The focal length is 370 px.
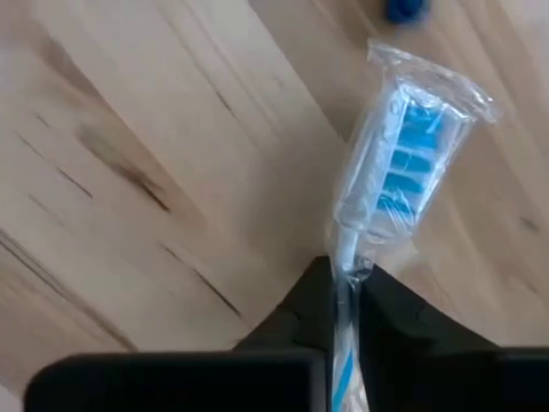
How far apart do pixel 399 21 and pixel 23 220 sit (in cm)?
11.4

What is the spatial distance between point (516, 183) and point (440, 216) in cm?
2.4

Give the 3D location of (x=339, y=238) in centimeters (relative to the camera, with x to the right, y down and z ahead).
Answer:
(1.8, 0.9, 10.1)

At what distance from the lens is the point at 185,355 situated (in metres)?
0.036

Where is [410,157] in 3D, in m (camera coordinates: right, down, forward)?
(0.035, -0.013, 0.094)

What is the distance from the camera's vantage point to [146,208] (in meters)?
0.106

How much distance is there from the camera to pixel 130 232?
10.9cm

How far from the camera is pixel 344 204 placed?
9.8cm

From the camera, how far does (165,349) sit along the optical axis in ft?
0.391

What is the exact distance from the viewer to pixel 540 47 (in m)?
0.091

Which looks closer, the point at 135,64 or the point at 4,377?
the point at 135,64

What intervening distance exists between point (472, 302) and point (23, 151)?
0.450 feet

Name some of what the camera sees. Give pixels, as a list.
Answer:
- clear-wrapped blue toothbrush [396,160]

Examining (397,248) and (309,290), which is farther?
(397,248)

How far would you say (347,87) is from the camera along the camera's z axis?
0.096 metres

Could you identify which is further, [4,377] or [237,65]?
[4,377]

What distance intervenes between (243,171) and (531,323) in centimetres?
10.6

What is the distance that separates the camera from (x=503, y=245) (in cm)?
10.7
